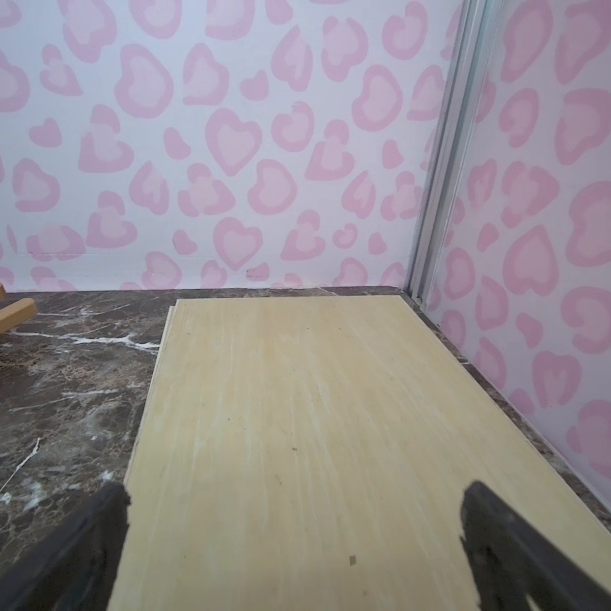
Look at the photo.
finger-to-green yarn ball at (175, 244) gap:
no green yarn ball visible
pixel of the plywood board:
(309, 424)
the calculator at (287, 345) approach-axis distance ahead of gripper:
can't see any calculator
